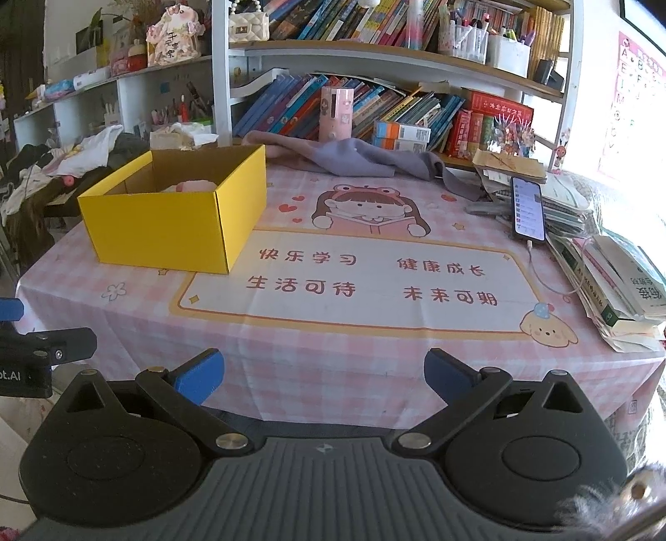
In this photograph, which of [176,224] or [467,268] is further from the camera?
[467,268]

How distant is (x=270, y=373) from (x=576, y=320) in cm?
44.1

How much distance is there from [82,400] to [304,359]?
26.6 cm

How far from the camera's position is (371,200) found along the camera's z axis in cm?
59.7

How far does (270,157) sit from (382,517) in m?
0.758

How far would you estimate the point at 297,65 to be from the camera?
2.719 ft

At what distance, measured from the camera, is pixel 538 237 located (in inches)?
19.27

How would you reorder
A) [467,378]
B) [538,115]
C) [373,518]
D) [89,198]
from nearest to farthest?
[373,518]
[467,378]
[89,198]
[538,115]

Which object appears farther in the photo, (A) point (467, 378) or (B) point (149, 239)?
(B) point (149, 239)

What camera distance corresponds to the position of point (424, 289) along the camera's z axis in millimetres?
392

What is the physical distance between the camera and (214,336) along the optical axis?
12.71 inches

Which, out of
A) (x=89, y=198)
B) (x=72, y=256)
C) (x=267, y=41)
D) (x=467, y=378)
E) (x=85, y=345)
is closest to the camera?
(x=467, y=378)

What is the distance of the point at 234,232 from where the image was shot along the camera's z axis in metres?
0.401

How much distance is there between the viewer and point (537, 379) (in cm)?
29.5

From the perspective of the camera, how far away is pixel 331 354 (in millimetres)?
313

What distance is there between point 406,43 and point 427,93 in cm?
16.2

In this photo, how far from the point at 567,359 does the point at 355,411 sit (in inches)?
11.38

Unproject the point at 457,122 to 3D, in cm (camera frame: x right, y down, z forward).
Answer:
(37.7, -43.5, 73.3)

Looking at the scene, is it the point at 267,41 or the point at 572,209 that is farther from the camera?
the point at 267,41

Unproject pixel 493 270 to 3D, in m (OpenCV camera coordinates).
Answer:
(0.266, -0.011, 0.435)

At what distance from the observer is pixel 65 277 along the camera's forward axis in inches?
14.80

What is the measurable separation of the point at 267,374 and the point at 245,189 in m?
0.258

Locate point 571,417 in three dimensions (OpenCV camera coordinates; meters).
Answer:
(0.060, 0.034, 0.051)
